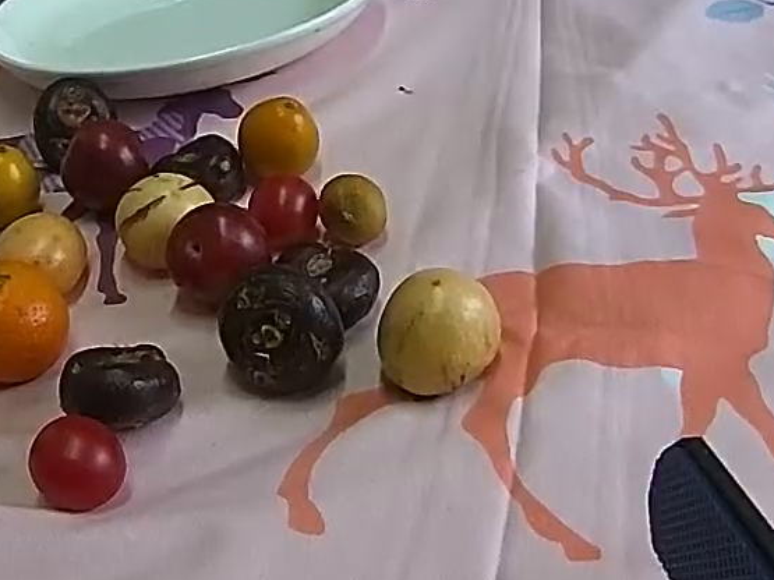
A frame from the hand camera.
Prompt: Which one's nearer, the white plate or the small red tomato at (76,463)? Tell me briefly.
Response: The small red tomato.

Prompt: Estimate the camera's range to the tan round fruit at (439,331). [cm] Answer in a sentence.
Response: It's 26.5 centimeters away.

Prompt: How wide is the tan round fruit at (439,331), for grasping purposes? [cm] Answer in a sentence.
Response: I'd estimate 4.0 centimeters.

